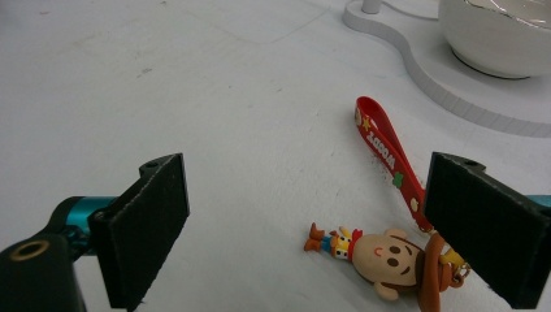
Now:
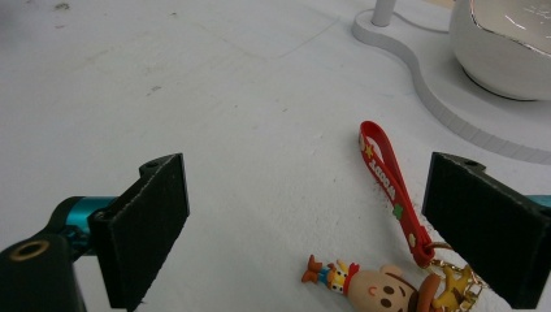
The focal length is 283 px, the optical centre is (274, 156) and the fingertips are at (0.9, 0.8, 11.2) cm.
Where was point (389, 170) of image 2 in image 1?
[387, 140]
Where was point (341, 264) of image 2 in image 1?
[343, 231]
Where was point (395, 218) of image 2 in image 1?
[395, 188]
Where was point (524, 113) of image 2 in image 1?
[516, 91]
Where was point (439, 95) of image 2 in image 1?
[432, 74]
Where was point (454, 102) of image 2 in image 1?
[446, 80]
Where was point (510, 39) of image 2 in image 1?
[500, 13]
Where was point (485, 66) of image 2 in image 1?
[476, 44]
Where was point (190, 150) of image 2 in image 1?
[184, 128]
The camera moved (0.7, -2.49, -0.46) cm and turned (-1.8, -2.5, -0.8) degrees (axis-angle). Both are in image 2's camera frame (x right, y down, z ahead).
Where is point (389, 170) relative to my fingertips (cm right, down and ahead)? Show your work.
In image 1: (387, 140)
Lens distortion: small
Corrected for the turn = (387, 140) rotated by (1.8, 2.5, 0.8) degrees = (402, 132)
Parallax in y = 132 − 170 = -38 px
Pixels from centre = 132 − 156 = -24 px
Depth = (focal length × move down − pixels from centre × move ahead) / parallax = (283 × (-2.49) − (-24) × (-0.46)) / (-38) = (-704.67 − 11.04) / (-38) = -715.71 / (-38) = 18.8 cm
Right of the camera = (x − centre x) × depth / focal length = (389 − 274) × 18.8 / 283 = 7.6 cm
Down from the camera = (y − centre y) × depth / focal length = (170 − 156) × 18.8 / 283 = 0.9 cm
Offset = (right, down, depth) − fingertips = (7.6, 0.9, 18.8) − (0.9, 0.8, 11.2) = (6.7, 0.1, 7.6) cm
If I closed now, would that point be between the fingertips? no
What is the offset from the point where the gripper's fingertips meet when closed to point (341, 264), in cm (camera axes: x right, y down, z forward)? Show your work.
In image 1: (343, 231)
Lens distortion: small
Corrected for the turn = (343, 231) rotated by (1.8, 2.5, 0.8) degrees = (355, 223)
Parallax in y = 223 − 264 = -41 px
Pixels from centre = 223 − 156 = 67 px
Depth = (focal length × move down − pixels from centre × move ahead) / parallax = (283 × (-2.49) − 67 × (-0.46)) / (-41) = (-704.67 − (-30.82)) / (-41) = -673.85 / (-41) = 16.4 cm
Right of the camera = (x − centre x) × depth / focal length = (341 − 274) × 16.4 / 283 = 3.9 cm
Down from the camera = (y − centre y) × depth / focal length = (264 − 156) × 16.4 / 283 = 6.3 cm
Offset = (right, down, depth) − fingertips = (3.9, 6.3, 16.4) − (0.9, 0.8, 11.2) = (3.0, 5.5, 5.2) cm
If I closed now, would that point be between the fingertips? no
